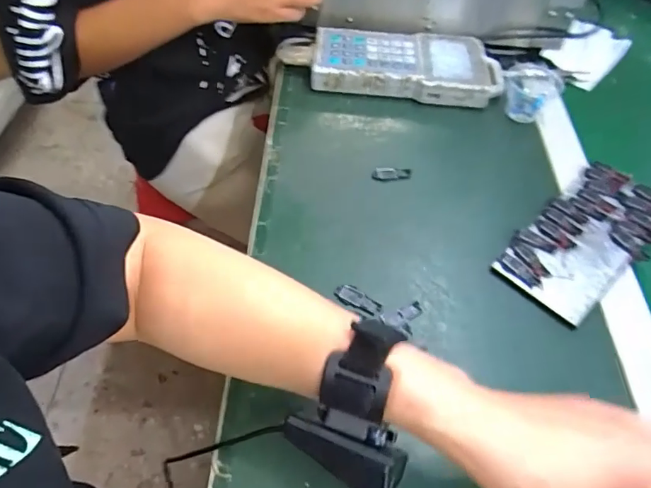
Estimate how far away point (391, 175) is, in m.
0.484
